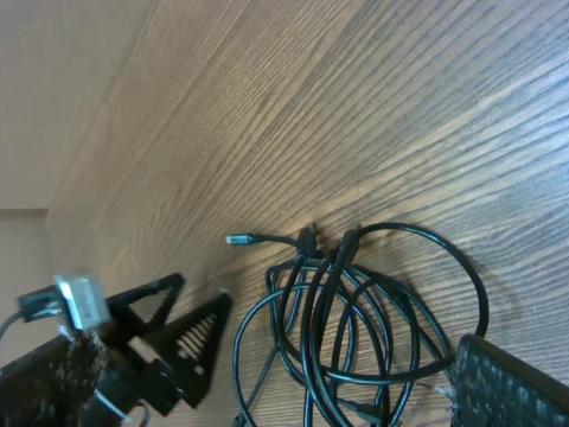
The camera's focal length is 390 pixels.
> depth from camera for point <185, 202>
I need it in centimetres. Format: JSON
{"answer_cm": 46.8}
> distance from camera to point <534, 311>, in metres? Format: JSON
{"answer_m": 0.211}
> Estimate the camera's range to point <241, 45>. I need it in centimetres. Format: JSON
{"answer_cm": 38.3}
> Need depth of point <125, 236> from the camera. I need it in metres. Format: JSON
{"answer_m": 0.604}
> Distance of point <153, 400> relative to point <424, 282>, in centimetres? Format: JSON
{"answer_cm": 21.8}
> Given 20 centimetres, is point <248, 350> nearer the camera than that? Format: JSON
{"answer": false}
